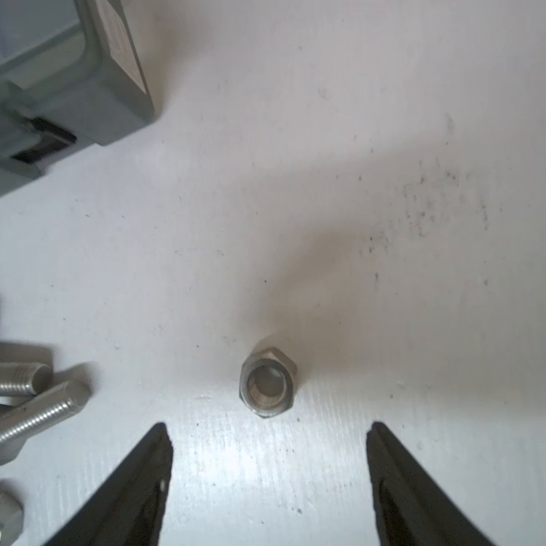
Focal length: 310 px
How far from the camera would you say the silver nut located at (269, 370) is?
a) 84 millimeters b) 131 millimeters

b

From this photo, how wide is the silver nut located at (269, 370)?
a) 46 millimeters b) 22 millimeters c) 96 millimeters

b

